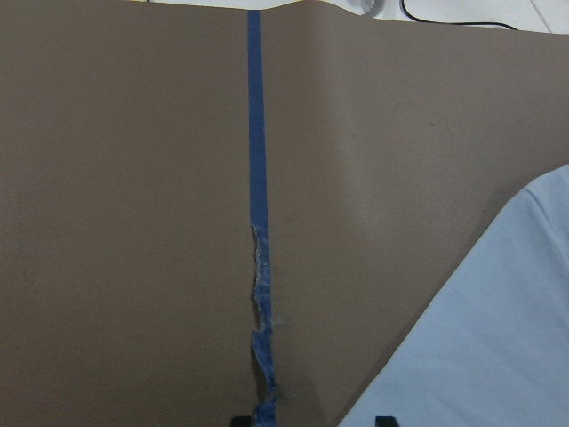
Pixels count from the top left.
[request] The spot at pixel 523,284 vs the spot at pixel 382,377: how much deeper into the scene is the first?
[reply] 1.3 inches
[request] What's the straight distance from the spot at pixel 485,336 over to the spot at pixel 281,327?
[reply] 4.1 inches
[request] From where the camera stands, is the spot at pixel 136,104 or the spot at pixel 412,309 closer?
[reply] The spot at pixel 412,309
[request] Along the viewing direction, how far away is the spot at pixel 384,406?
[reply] 7.3 inches
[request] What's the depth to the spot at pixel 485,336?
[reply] 8.2 inches
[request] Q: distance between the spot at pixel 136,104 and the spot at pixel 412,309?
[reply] 8.1 inches
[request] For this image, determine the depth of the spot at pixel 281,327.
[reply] 7.8 inches
